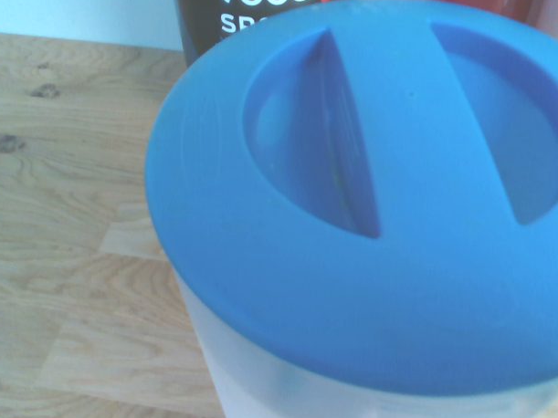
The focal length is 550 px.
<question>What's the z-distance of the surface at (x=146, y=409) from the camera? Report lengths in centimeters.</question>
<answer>The surface at (x=146, y=409) sits 33.3 cm from the camera.</answer>
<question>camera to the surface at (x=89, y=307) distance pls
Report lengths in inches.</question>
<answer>Measured from the camera, the surface at (x=89, y=307) is 14.7 in away.</answer>
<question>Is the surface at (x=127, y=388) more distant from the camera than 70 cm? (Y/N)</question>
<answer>N</answer>
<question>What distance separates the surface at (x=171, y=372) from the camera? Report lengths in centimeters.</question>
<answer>The camera sees the surface at (x=171, y=372) at a depth of 34.6 cm.</answer>
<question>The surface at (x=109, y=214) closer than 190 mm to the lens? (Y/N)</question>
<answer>N</answer>
